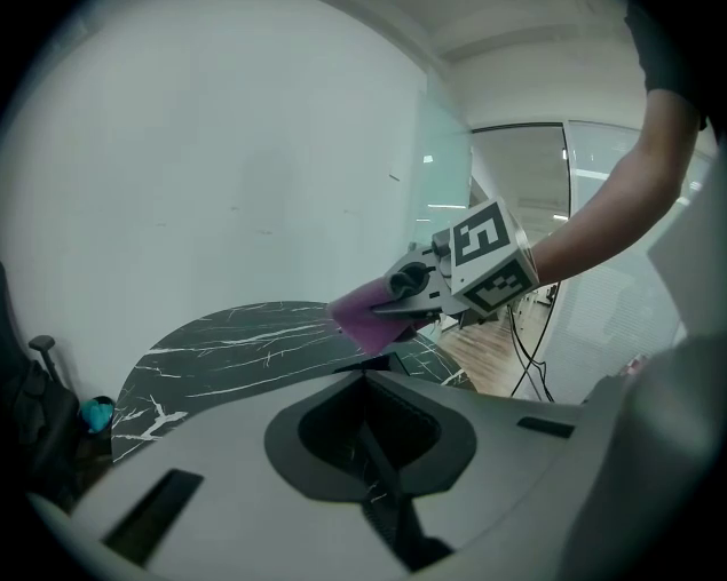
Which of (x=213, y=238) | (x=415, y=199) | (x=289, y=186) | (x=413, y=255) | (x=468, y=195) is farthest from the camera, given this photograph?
(x=468, y=195)

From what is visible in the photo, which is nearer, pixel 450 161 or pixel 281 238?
pixel 281 238

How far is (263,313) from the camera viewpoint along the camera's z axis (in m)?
0.558

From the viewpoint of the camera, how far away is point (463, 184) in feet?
4.130

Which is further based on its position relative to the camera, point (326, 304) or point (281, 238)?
point (326, 304)

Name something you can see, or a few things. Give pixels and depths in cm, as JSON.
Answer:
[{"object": "plain white wall", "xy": [228, 169], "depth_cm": 45.1}]

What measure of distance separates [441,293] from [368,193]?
2.692ft

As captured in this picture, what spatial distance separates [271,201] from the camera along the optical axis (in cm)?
58.6

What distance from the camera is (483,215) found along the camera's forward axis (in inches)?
5.15

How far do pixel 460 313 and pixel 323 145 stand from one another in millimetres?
858

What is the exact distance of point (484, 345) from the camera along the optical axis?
2106mm

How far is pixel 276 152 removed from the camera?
530 millimetres

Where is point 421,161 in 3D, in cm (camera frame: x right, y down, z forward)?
(38.6, -85.2, 95.3)

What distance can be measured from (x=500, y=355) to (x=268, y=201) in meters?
2.869

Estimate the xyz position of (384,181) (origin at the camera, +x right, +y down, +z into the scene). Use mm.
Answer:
(113, -602, 853)

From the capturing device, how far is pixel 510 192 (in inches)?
102.15

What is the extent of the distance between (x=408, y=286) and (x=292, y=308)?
55.2 centimetres

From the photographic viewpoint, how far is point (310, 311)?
651 mm
